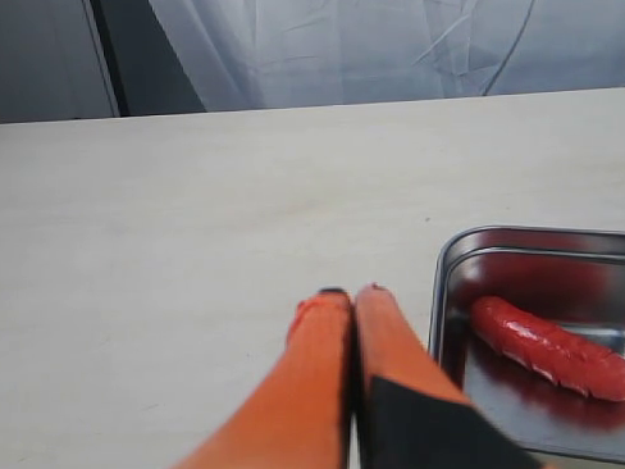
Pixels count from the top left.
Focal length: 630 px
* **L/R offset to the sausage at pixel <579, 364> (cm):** right: 12.2
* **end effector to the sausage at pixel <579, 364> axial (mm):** 177
